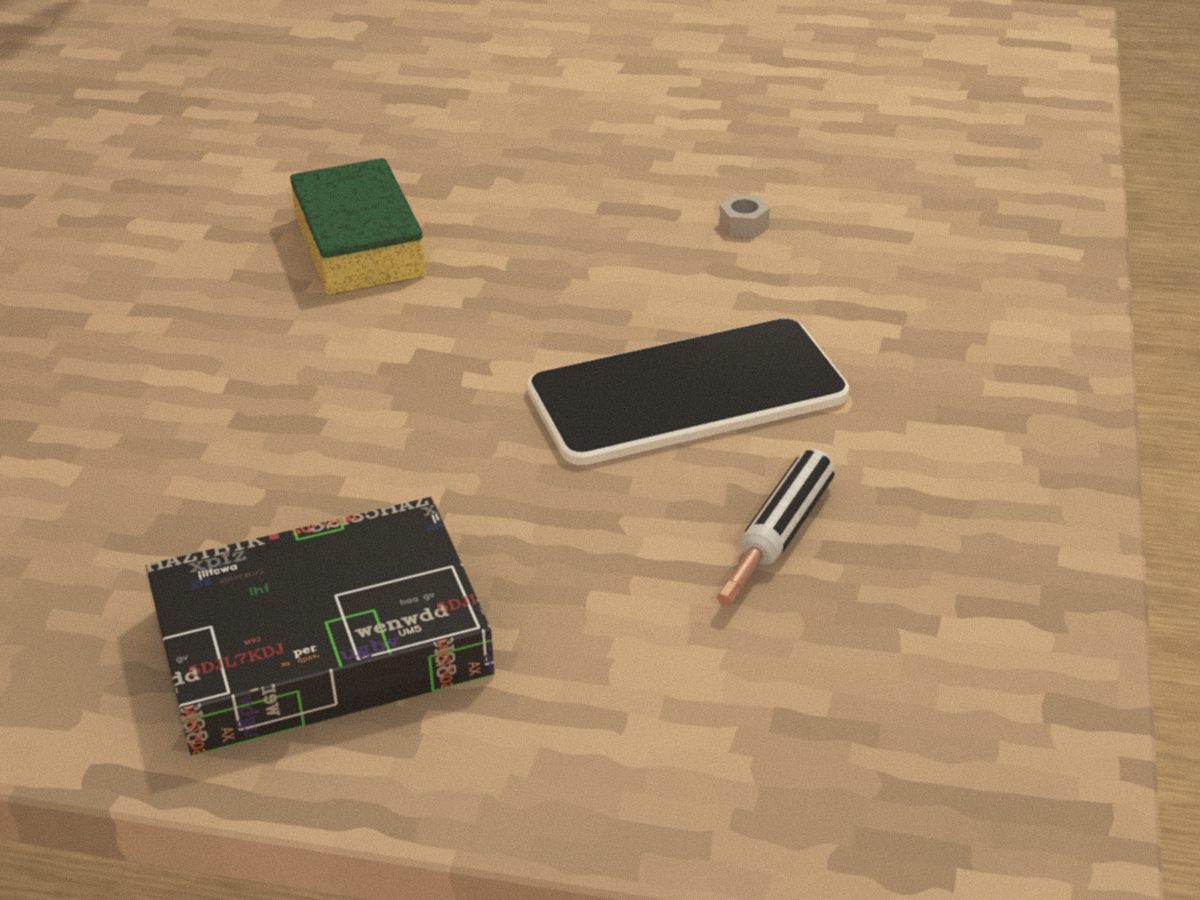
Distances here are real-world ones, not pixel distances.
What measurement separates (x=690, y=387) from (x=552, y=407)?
0.073 meters

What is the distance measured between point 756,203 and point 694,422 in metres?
0.207

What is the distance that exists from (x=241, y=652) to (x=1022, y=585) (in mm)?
349

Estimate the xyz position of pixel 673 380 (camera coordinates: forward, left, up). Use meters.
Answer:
(0.917, -0.038, 0.036)

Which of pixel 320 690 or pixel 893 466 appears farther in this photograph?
pixel 893 466

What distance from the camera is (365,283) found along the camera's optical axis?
998 mm

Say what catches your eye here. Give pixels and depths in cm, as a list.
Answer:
- sponge (358, 226): 99.5 cm
- screwdriver (780, 517): 81.6 cm

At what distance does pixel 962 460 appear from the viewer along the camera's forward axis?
876 mm

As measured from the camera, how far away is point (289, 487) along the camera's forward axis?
0.866 meters

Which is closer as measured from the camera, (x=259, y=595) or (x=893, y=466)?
(x=259, y=595)

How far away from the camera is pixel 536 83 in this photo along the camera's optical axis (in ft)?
3.914

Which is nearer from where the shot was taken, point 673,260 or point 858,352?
point 858,352

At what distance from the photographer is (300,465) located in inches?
34.63

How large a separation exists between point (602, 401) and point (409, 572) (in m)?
0.173

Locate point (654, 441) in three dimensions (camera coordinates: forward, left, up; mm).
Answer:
(881, -27, 4)

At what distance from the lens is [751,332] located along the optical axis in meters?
0.949

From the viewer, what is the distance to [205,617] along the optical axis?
29.72 inches

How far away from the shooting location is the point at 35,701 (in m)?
0.758
